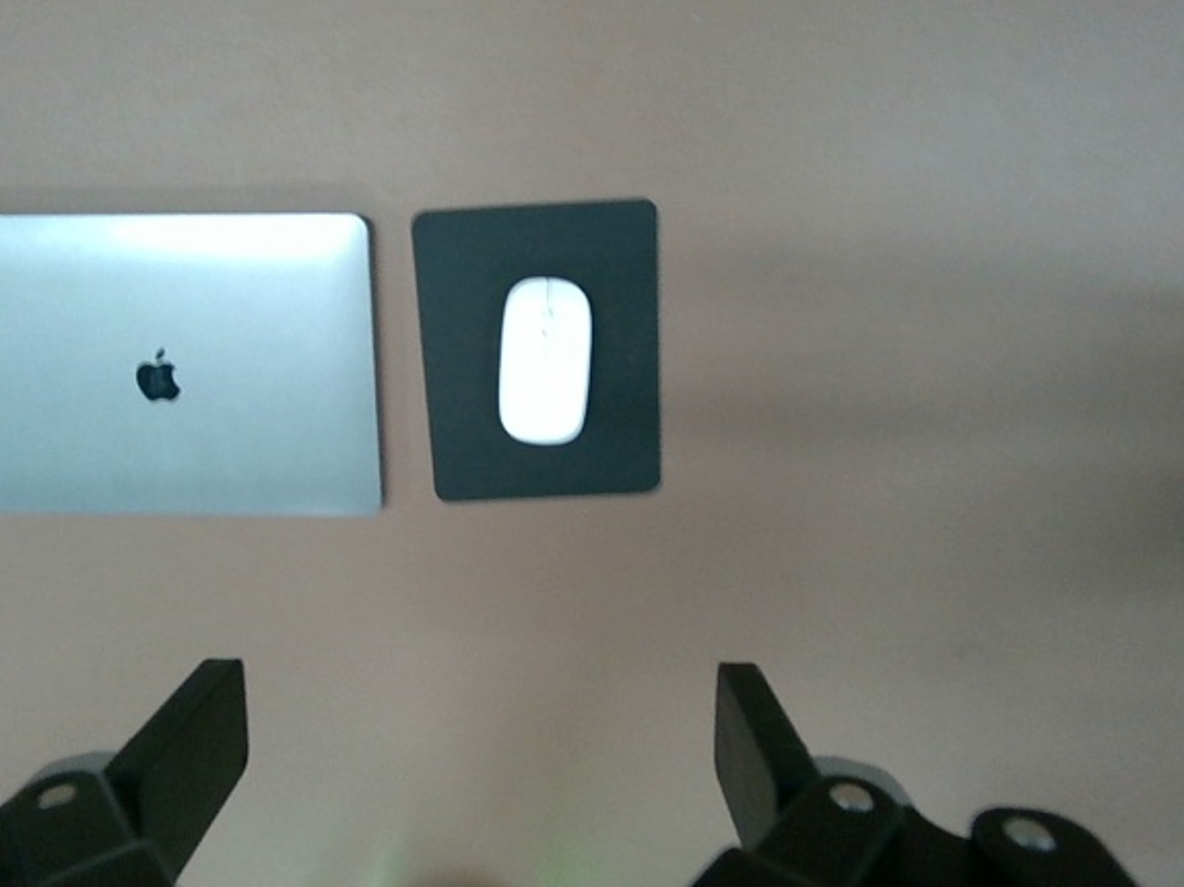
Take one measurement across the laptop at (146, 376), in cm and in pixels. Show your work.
Actual size ~ 21.0 cm
Endpoints: (146, 215), (146, 510)
Apparent size = 510 - 215 = 295 px
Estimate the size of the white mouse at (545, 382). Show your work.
Actual size ~ 11.4 cm
Endpoints: (545, 277), (545, 444)
Apparent size = 444 - 277 = 167 px
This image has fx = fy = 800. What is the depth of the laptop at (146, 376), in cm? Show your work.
Depth = focal length * actual size / apparent size = 800 * 21.0 / 295 = 56.9 cm
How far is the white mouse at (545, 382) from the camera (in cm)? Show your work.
Depth = focal length * actual size / apparent size = 800 * 11.4 / 167 = 54.6 cm
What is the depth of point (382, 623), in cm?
61.0
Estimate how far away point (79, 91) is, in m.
0.51
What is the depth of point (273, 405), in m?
0.56
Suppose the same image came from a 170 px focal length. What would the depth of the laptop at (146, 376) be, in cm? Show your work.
Depth = focal length * actual size / apparent size = 170 * 21.0 / 295 = 12.1 cm
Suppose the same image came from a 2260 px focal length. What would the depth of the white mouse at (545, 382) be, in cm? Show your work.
Depth = focal length * actual size / apparent size = 2260 * 11.4 / 167 = 154.3 cm
